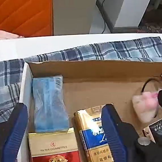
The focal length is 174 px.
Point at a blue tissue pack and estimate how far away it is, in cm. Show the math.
Pixel: (48, 103)
Edge pixels: (34, 105), (64, 103)
Apparent size = √((64 - 34)² + (105 - 103)²) = 30 px
Real size ≈ 3.7 cm
Depth = focal length · real size / apparent size = 174 · 3.7 / 30 = 21.5 cm
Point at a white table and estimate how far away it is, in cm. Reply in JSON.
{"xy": [64, 46], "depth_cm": 31.0}
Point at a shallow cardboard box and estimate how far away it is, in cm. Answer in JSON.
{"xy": [100, 67], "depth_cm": 24.7}
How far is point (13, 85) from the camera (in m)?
0.249
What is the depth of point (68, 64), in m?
0.236
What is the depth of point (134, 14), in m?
1.245
